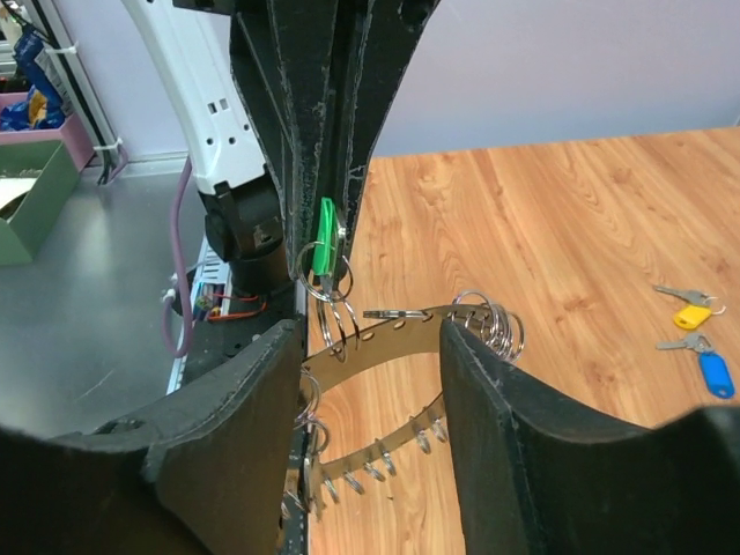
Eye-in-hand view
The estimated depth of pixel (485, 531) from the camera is 8.9 centimeters.
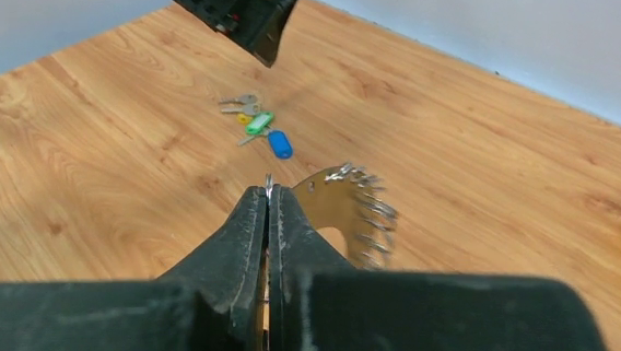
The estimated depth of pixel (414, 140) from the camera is 59.7 centimeters.
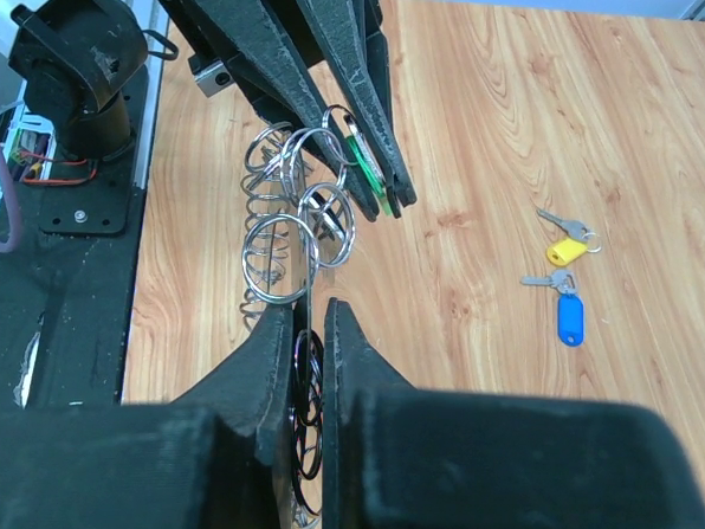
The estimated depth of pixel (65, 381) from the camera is 35.6 centimeters.
